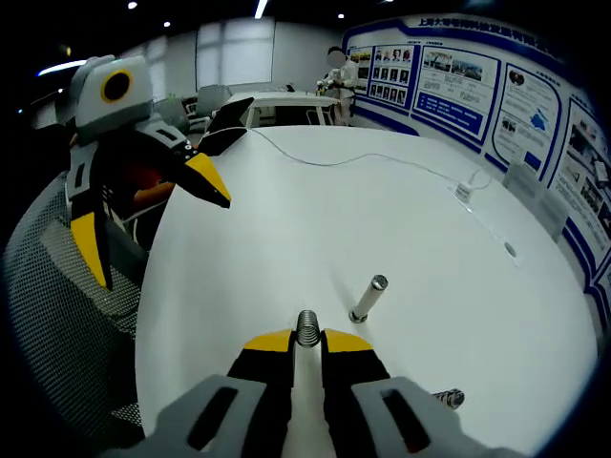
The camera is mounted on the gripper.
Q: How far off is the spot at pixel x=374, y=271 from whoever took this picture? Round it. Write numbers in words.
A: twenty-one centimetres
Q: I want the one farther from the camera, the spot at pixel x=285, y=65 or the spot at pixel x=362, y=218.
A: the spot at pixel x=285, y=65
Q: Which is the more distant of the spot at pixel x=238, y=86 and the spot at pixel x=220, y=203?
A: the spot at pixel x=238, y=86
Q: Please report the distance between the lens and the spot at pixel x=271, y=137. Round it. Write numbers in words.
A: fifty-one centimetres
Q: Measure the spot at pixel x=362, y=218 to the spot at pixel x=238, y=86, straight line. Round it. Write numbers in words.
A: four hundred forty-four centimetres
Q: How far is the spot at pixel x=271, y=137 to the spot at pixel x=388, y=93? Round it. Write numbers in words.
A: three hundred ten centimetres
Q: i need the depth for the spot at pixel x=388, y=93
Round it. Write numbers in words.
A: two hundred forty-five centimetres
